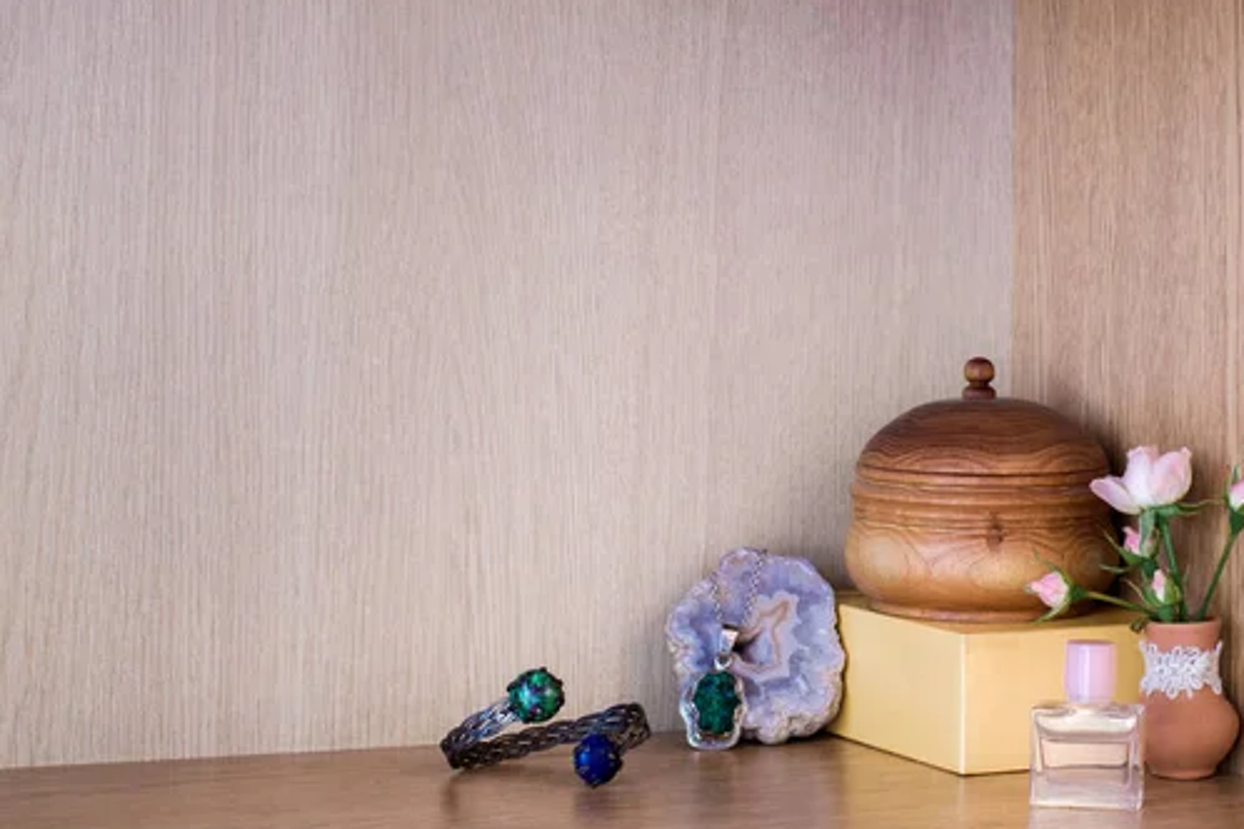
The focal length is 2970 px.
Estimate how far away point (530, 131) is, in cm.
103.7
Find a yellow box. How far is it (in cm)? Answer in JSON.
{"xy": [962, 682], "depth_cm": 97.5}
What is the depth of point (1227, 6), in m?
0.992
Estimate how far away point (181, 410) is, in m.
0.983
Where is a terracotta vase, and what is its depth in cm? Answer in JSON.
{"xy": [1185, 700], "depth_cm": 96.8}
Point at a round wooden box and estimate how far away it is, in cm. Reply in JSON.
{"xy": [975, 508], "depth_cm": 99.7}
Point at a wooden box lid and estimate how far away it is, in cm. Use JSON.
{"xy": [982, 440], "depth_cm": 100.7}
